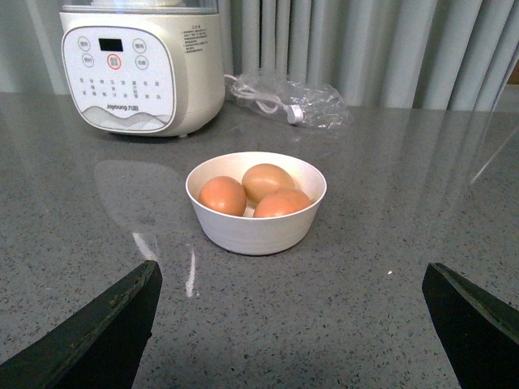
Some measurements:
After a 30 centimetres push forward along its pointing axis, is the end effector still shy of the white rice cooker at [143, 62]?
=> Yes
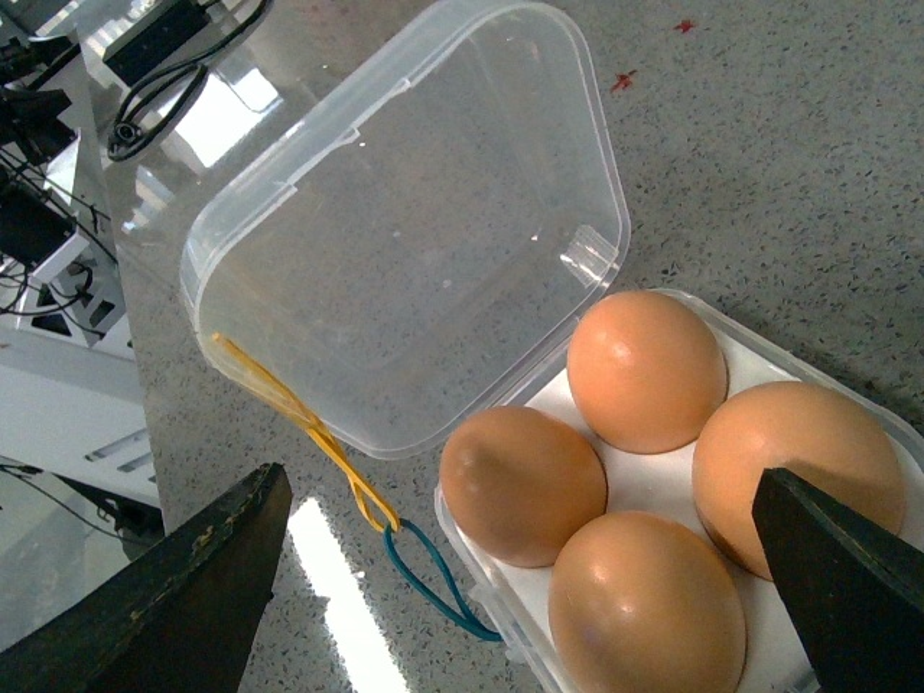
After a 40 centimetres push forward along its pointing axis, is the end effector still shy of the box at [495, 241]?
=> No
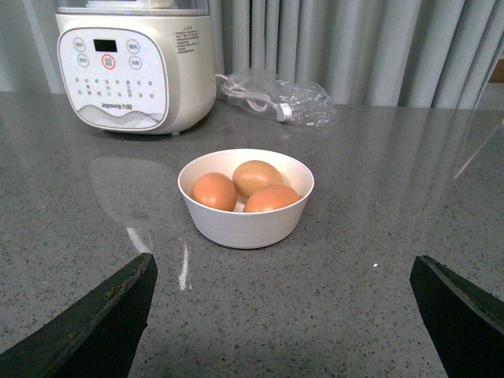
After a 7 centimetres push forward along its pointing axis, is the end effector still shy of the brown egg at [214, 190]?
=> Yes
